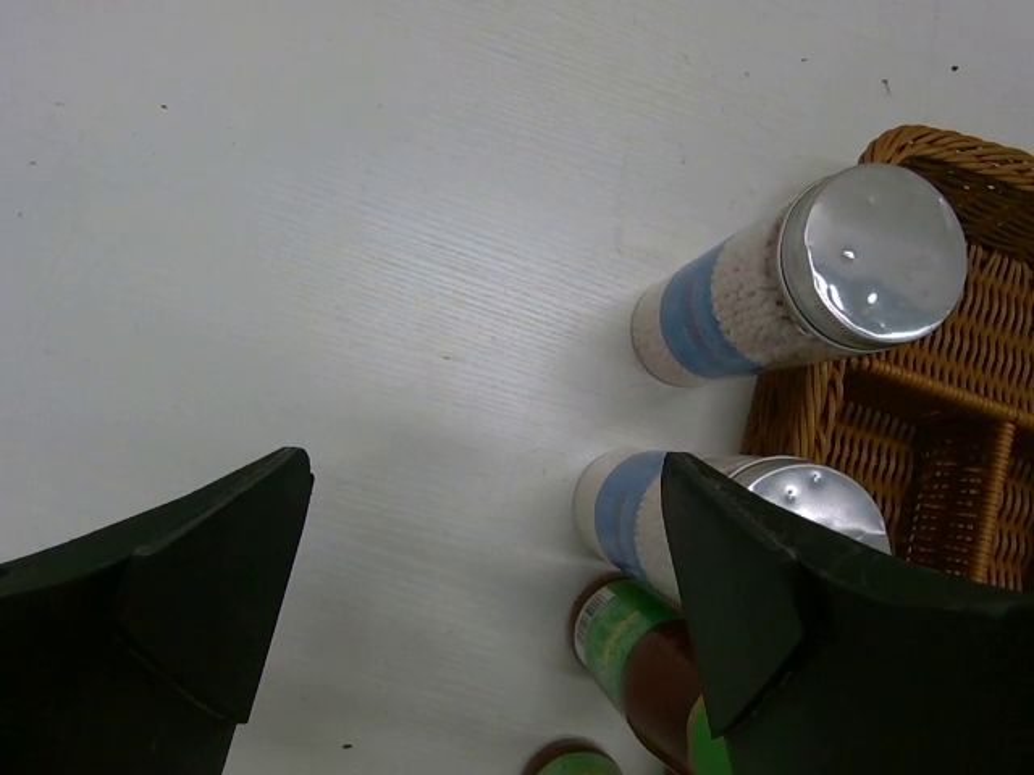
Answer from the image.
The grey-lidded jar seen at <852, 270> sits 18.9 cm from the camera.
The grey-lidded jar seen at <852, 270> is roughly 5.1 cm across.
